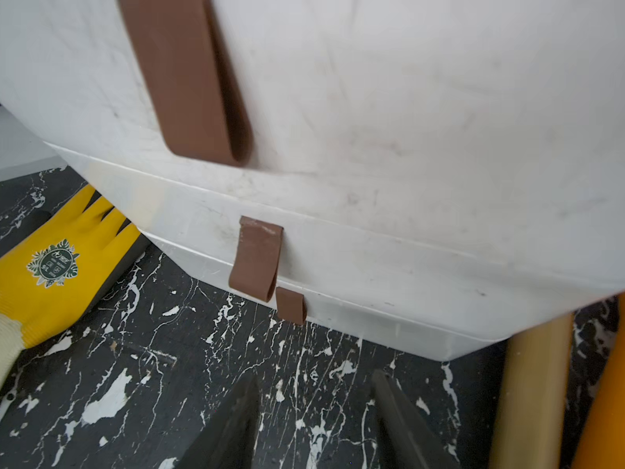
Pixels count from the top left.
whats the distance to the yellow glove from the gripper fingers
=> 29.0 cm
